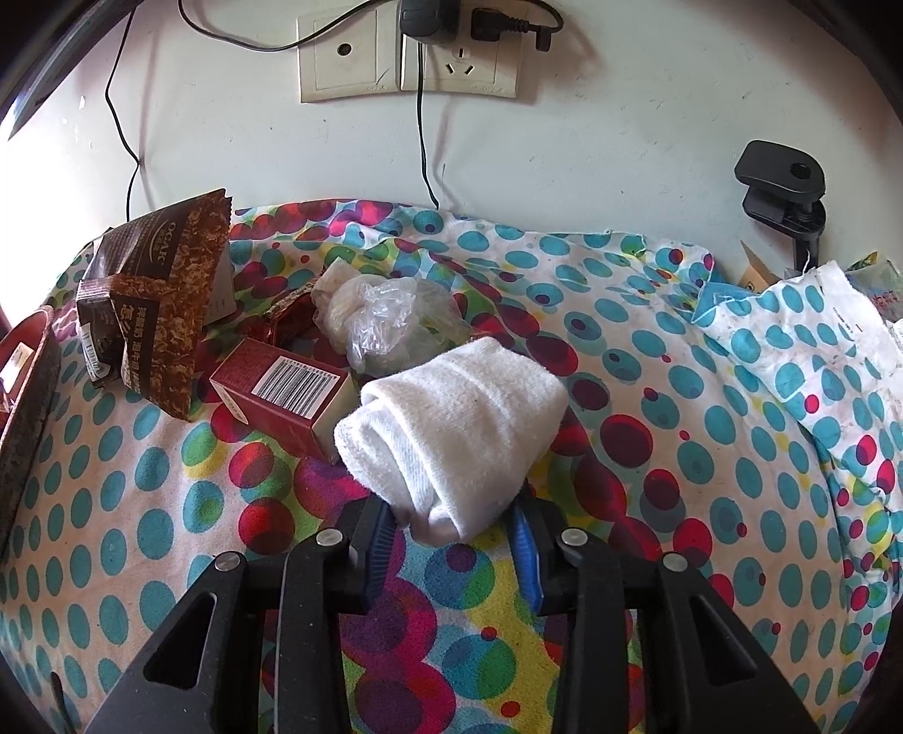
To centre the dotted cloth at pixel (x=648, y=428), which direction would be productive to pan, left or right?

right

If one arm comes in from the left edge of the photo and another from the right, which arm is farther from the red box at pixel (x=281, y=395), right or left?

right

